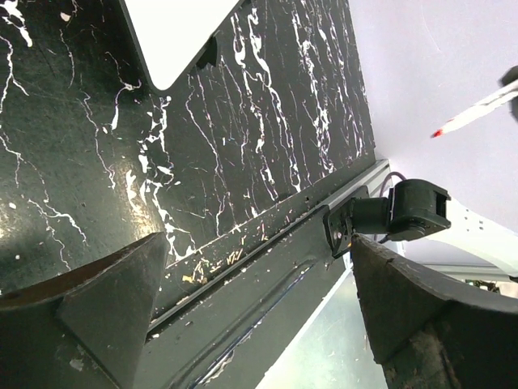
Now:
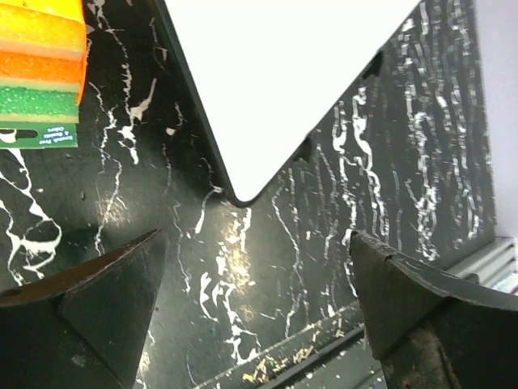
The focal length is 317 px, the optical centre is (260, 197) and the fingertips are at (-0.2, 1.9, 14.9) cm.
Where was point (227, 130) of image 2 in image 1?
out of view
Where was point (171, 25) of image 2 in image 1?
out of view
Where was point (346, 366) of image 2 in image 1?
[274, 261]
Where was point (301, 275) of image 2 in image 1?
[223, 178]
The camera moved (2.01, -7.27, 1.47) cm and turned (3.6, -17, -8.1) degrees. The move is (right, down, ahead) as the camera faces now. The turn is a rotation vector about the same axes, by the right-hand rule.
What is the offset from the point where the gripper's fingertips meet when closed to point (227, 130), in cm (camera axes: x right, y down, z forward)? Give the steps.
Same point in image 1: out of view, so can't triangulate
Estimated depth ≈ 18.7 cm
Right of the camera = (x - centre x) · depth / focal length = (227 - 260) · 18.7 / 317 = -1.9 cm
Down from the camera = (y - centre y) · depth / focal length = (130 - 197) · 18.7 / 317 = -4.0 cm
From the fingertips = (right, down, depth) - fingertips = (-1.9, -4.0, 18.7) - (-0.2, 1.9, 14.9) = (-1.7, -5.9, 3.8) cm
Would closing now pinch that exact spot? no
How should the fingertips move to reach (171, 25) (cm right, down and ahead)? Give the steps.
Same point in image 1: out of view, so can't triangulate
Estimated depth ≈ 13.2 cm
Right of the camera = (x - centre x) · depth / focal length = (171 - 260) · 13.2 / 317 = -3.7 cm
Down from the camera = (y - centre y) · depth / focal length = (25 - 197) · 13.2 / 317 = -7.2 cm
From the fingertips = (right, down, depth) - fingertips = (-3.7, -7.2, 13.2) - (-0.2, 1.9, 14.9) = (-3.5, -9.1, -1.7) cm
Would closing now pinch that exact spot? no
